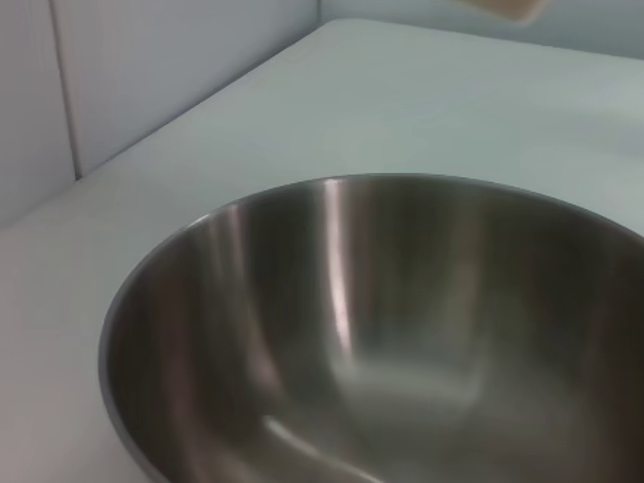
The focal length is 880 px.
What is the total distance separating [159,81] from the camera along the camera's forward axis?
0.65 m

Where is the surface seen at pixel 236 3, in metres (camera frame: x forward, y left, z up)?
(0.729, 0.071, 0.199)

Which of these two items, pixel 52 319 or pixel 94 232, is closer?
pixel 52 319

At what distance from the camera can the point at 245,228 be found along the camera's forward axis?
0.38m

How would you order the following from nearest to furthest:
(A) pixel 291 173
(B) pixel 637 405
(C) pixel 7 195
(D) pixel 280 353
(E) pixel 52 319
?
1. (B) pixel 637 405
2. (D) pixel 280 353
3. (E) pixel 52 319
4. (C) pixel 7 195
5. (A) pixel 291 173

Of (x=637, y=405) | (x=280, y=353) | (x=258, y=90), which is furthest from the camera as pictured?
(x=258, y=90)

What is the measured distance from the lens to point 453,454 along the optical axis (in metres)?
0.37

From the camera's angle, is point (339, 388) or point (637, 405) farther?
point (339, 388)

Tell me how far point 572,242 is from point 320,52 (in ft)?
1.55

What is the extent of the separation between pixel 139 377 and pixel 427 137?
0.38 metres

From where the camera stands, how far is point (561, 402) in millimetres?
382

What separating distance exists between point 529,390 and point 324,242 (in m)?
0.11

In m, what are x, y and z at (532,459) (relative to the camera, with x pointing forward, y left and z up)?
(0.369, -0.087, -0.090)

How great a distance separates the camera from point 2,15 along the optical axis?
0.49 meters

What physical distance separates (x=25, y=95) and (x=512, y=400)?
13.05 inches

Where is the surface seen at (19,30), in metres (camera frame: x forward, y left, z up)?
(0.508, 0.174, 0.122)

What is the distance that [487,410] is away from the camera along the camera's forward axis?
1.291 ft

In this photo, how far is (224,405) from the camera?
0.37 metres

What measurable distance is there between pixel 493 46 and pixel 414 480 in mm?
544

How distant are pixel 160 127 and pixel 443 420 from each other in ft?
1.20

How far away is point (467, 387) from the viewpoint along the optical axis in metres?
0.41

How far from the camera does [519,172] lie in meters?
0.60

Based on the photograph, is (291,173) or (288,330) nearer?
(288,330)
